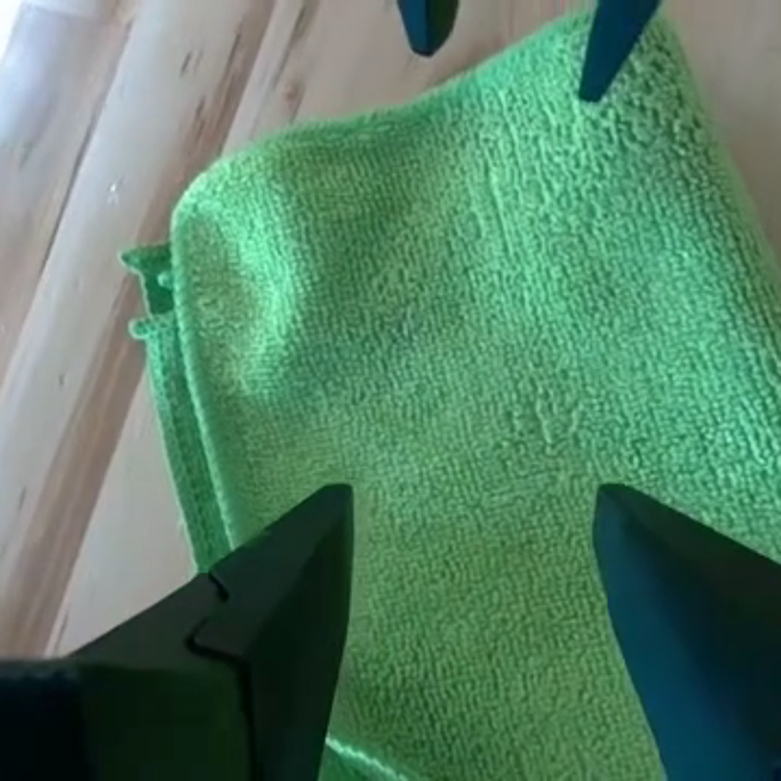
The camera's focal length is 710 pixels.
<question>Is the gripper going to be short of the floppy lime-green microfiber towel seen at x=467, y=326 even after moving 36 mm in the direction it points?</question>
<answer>Yes.</answer>
